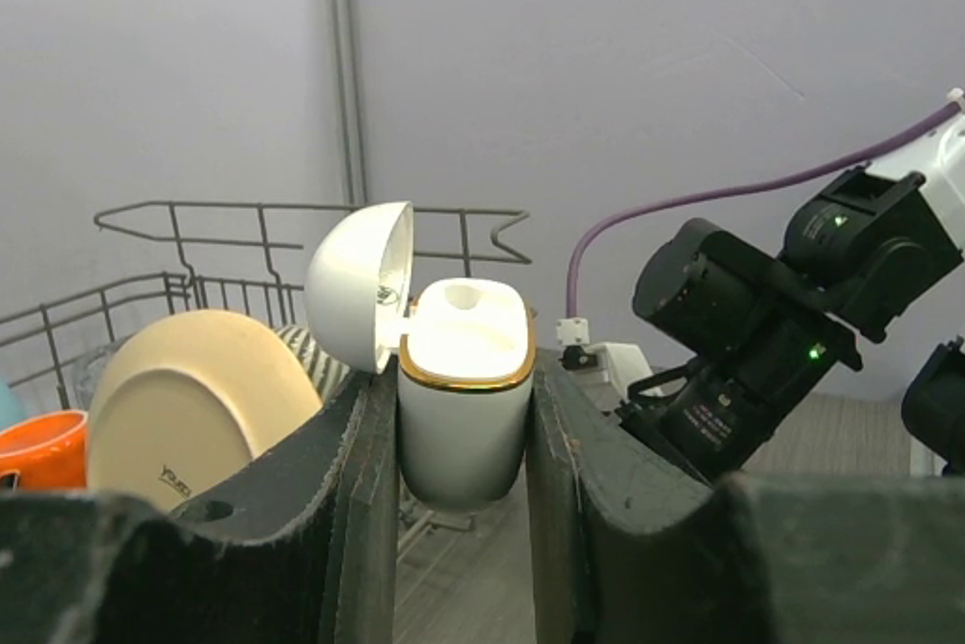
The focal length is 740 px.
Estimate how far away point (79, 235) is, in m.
0.72
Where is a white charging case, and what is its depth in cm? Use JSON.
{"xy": [464, 342], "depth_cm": 12.2}
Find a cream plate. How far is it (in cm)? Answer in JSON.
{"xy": [205, 389], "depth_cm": 38.7}
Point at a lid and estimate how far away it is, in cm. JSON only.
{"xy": [359, 271], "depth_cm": 11.7}
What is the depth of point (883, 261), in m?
0.39
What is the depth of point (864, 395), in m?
0.80
